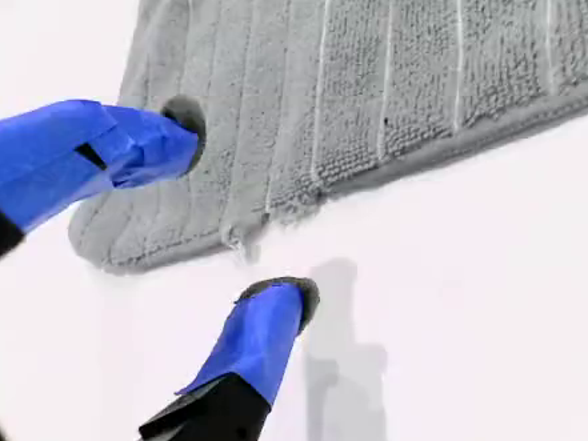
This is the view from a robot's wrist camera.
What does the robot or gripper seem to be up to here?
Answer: reaching for a towel
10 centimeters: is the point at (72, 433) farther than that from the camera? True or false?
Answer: true
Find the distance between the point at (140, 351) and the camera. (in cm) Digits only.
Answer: 23.5
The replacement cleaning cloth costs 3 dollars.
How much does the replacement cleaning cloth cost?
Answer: 3 dollars
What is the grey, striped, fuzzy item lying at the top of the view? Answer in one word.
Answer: towel
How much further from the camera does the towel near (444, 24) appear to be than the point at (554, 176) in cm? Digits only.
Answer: 3.3
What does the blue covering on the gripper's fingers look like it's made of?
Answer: blue tape
